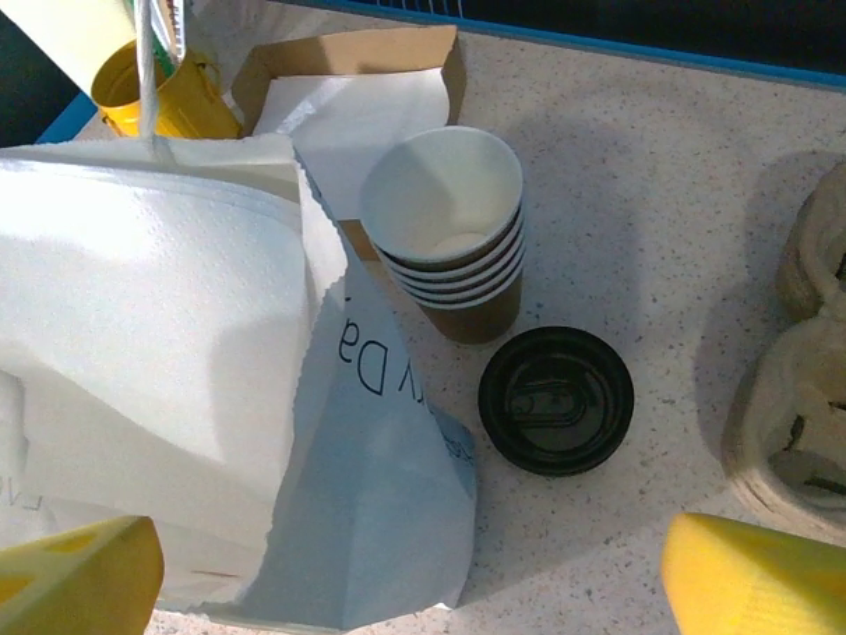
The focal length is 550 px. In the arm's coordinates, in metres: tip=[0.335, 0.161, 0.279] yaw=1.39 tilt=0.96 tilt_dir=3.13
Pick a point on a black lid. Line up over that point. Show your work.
Black lid: at (556, 387)
Where the gripper would land: (517, 600)
Offset right in the image ≈ 0.038 m
Offset up in the image ≈ 0.120 m
Image right, in the arm's axes = (cos(yaw), sin(yaw)) = (cos(1.39), sin(1.39)) = (0.180, 0.984)
Image up, in the arm's axes = (-sin(yaw), cos(yaw)) = (-0.984, 0.180)
Move = offset right × image right + offset up × image up = 0.038 × (0.180, 0.984) + 0.120 × (-0.984, 0.180) = (-0.111, 0.059) m
Target = tip + move = (0.335, 0.161) + (-0.111, 0.059) = (0.224, 0.220) m
Length of the move = √((-0.111)² + 0.059²) = 0.126 m
Lined up to begin with (within 0.02 m)? 0.126 ≥ 0.02, so no
